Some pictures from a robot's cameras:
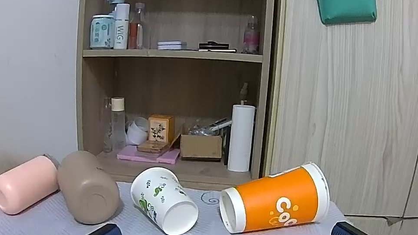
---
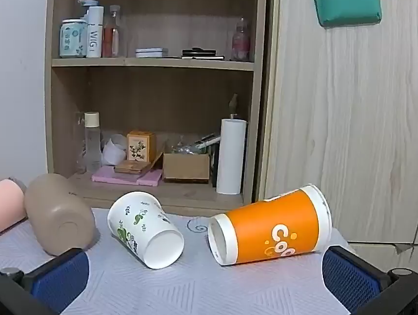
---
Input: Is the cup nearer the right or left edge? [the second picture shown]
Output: left
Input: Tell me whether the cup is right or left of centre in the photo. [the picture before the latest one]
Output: right
